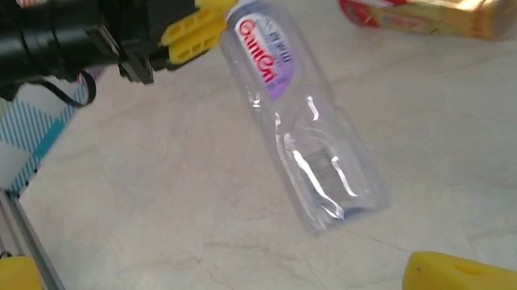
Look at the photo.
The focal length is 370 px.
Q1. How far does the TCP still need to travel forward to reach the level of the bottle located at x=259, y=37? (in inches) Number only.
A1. 7.4

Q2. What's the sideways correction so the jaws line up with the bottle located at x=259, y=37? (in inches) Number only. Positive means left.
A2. -1.1

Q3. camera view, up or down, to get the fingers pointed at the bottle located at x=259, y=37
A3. up

